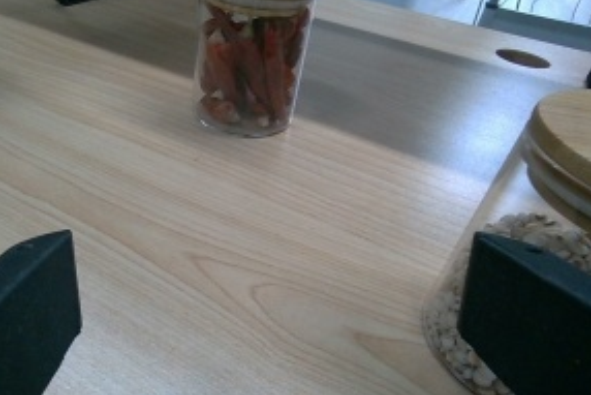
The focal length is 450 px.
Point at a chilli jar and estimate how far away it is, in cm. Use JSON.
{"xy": [253, 58], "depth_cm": 19.5}
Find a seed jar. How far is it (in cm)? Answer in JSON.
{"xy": [577, 236], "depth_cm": 8.6}
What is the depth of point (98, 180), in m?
0.176
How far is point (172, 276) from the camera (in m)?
0.139
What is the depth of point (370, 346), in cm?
12.6
